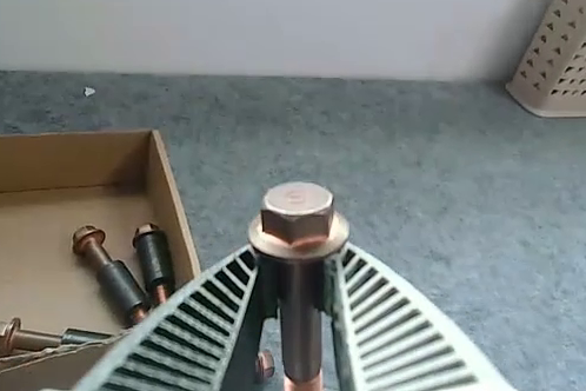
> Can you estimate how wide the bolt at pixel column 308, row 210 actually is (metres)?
0.016 m.
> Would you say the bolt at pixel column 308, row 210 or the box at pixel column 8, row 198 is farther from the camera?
The box.
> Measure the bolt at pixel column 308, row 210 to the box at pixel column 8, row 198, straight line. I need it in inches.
12.0 in.
